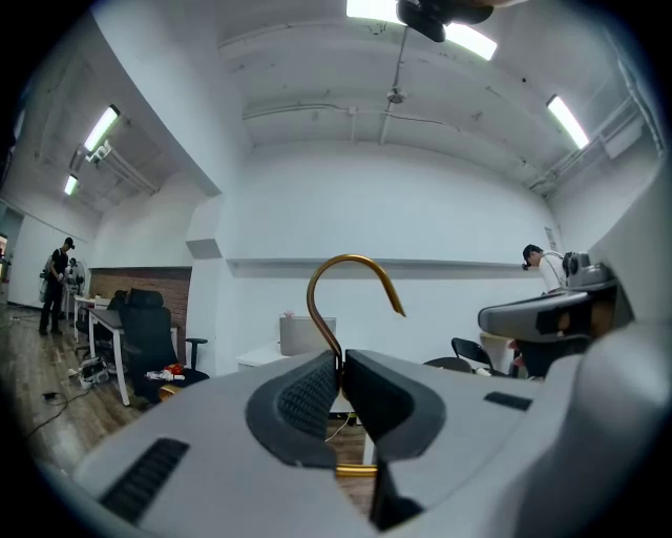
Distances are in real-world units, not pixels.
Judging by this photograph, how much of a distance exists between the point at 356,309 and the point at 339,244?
0.589 metres

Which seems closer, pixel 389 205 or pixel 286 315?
pixel 286 315

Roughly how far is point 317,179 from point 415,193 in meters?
1.043

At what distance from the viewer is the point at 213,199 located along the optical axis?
1284 mm

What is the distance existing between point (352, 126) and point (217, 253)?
2.027 metres

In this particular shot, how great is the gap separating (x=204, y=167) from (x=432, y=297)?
2.420 meters

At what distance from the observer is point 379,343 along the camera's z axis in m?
1.299

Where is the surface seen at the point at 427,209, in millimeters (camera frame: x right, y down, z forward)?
(930, -611, 1442)

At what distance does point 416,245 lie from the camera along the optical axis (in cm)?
134.1

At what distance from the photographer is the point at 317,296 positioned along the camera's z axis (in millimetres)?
1389

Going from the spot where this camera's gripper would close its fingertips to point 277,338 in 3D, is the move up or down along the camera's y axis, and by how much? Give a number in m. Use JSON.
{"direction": "down", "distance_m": 0.576}

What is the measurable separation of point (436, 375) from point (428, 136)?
8.258ft

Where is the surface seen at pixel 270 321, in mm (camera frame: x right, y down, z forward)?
(-609, 475, 1341)

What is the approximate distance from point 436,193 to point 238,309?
94.28 inches

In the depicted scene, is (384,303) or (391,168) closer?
(384,303)

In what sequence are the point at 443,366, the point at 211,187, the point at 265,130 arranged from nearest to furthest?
the point at 443,366
the point at 211,187
the point at 265,130

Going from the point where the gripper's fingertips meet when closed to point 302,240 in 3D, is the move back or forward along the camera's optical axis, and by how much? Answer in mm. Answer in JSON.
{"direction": "forward", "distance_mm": 1241}

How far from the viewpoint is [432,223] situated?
1.403 meters

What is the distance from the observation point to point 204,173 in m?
1.035

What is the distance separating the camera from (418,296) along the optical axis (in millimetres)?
1385

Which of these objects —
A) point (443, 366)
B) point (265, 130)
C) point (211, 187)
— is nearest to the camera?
point (443, 366)

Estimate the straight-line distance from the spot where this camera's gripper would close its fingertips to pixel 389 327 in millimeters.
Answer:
1381

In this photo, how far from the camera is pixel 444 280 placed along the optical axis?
1419mm

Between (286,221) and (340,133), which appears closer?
(286,221)

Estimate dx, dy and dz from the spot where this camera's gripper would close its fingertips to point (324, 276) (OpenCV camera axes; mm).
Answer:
(-120, 19, 1320)

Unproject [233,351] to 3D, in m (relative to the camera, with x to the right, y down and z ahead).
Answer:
(-1.002, 0.800, 1.270)

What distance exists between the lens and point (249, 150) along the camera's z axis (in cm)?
163.6
